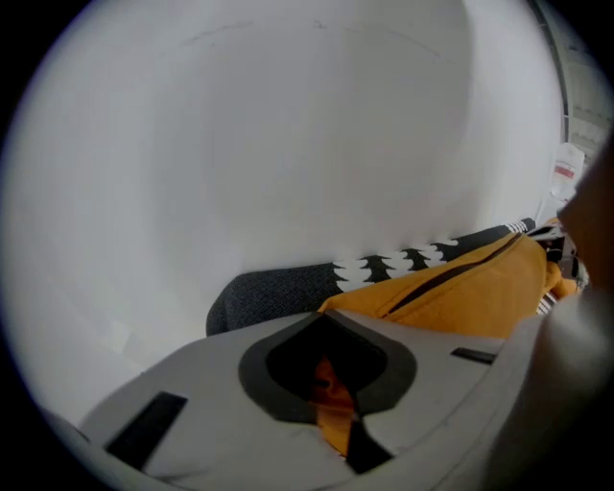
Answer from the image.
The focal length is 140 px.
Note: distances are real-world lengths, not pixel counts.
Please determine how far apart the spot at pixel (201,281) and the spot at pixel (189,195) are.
4.7 inches
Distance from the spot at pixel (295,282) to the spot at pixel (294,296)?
0.7 inches
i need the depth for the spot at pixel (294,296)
6.1 inches
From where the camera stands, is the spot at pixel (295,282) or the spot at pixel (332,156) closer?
The spot at pixel (332,156)
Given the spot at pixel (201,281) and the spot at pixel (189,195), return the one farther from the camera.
The spot at pixel (201,281)
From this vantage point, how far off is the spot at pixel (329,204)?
6.0 inches
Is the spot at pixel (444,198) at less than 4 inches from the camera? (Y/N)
N
